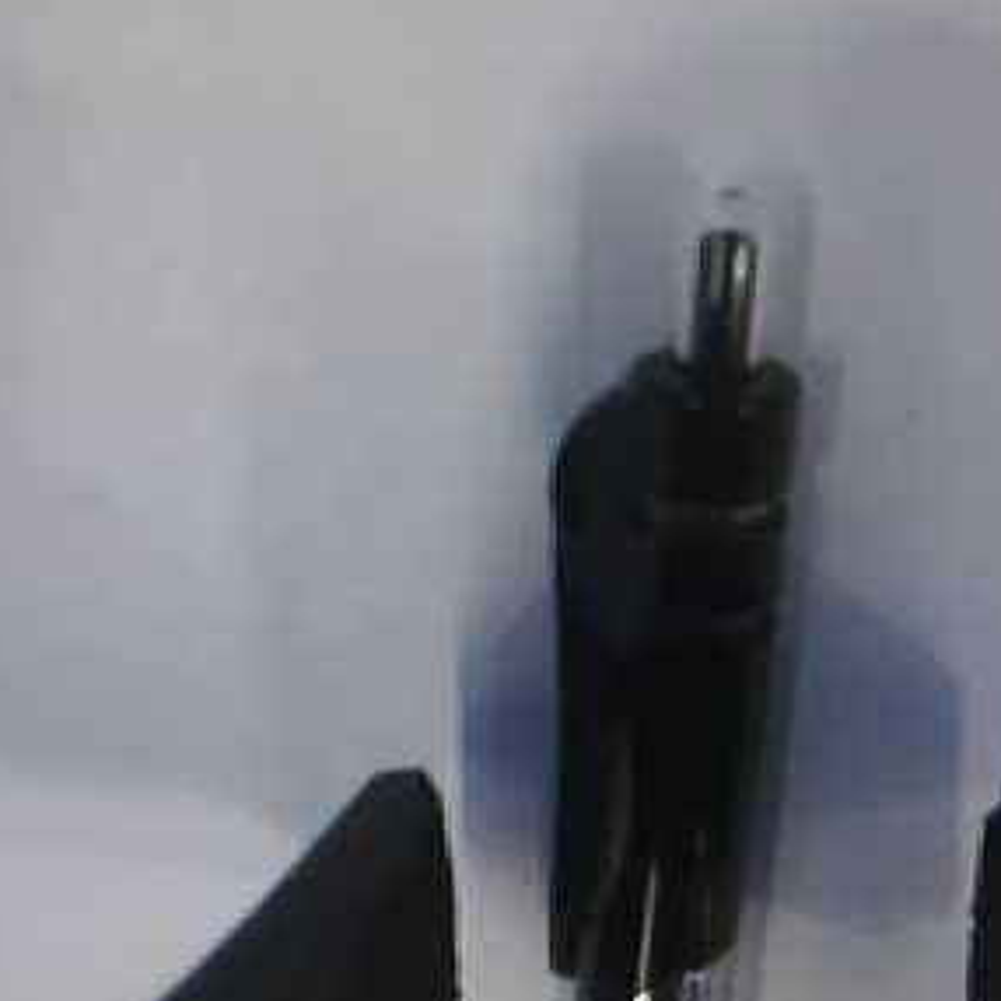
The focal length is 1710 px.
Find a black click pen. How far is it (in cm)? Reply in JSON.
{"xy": [677, 467], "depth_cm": 10.9}
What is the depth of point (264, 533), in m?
0.123
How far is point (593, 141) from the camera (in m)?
0.111
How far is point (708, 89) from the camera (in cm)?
10.9
